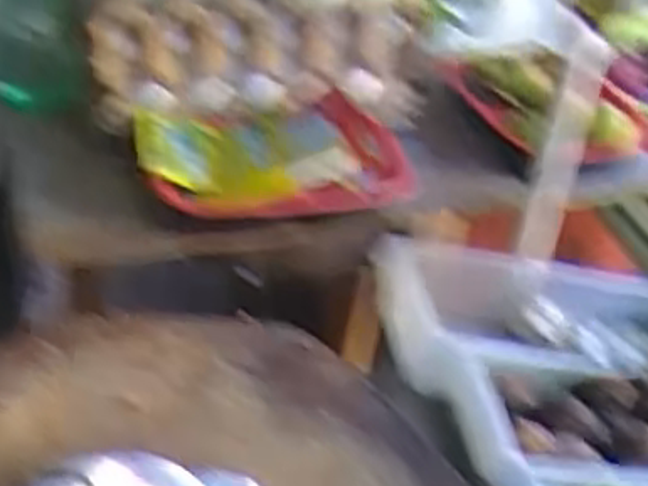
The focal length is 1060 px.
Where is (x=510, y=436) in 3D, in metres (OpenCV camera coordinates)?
(0.138, 0.143, 0.785)

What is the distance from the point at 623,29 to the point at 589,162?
53.4cm

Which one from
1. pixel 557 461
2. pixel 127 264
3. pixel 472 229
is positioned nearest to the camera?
pixel 557 461

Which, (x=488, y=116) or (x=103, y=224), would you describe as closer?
(x=103, y=224)

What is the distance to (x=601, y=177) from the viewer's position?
981 millimetres

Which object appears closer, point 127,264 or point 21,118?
point 127,264

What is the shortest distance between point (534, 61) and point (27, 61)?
0.466 meters

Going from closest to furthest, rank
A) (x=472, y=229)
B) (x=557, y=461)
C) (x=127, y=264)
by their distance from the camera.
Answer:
(x=557, y=461) < (x=127, y=264) < (x=472, y=229)

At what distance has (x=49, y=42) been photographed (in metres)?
0.972

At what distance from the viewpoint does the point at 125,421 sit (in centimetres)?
77.5

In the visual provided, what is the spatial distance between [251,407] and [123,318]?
0.140 m

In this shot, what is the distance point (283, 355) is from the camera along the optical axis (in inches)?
32.95

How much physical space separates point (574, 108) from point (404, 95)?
0.511 feet

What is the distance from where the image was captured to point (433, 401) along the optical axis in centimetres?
86.5

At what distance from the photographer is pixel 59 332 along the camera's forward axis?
0.831 meters

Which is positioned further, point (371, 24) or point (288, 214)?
point (371, 24)

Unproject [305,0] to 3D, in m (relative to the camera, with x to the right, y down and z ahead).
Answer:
(-0.017, -0.208, 0.948)

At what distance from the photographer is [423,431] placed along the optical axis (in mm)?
794

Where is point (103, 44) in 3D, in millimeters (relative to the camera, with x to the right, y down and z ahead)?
(-195, -174, 946)

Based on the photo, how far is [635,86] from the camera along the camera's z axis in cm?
123.9

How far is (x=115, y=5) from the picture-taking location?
0.918 m

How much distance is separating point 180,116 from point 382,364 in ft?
0.928

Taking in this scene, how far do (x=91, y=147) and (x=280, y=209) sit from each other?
0.674 feet
